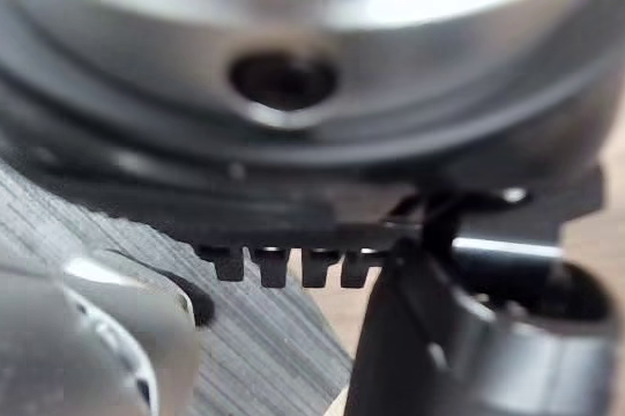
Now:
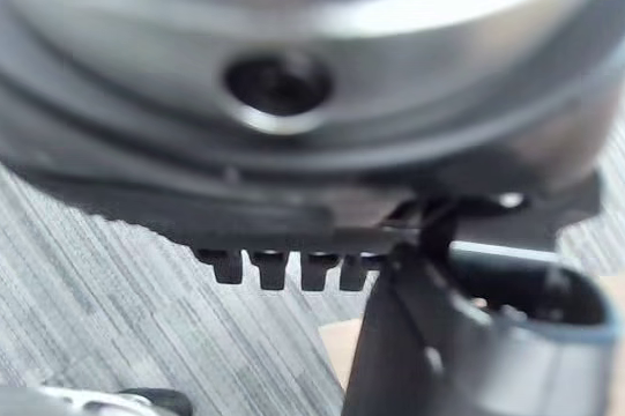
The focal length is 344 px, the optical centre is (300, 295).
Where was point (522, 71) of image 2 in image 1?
moved
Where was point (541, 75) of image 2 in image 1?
moved
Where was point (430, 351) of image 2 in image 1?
on the gripper
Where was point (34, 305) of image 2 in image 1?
out of view
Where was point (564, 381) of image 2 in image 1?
moved
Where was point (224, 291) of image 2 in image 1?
hidden
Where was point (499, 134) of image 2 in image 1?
moved
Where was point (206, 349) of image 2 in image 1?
hidden
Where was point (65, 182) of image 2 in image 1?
on the gripper
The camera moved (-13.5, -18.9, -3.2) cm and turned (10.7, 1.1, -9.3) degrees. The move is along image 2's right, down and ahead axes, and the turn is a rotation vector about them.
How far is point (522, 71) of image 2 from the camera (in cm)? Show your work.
Same point in image 1: it moved, so can't triangulate
Estimated depth ≈ 3.8 cm
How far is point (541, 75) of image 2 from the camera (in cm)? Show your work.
Same point in image 1: it moved, so can't triangulate
Estimated depth ≈ 3.9 cm
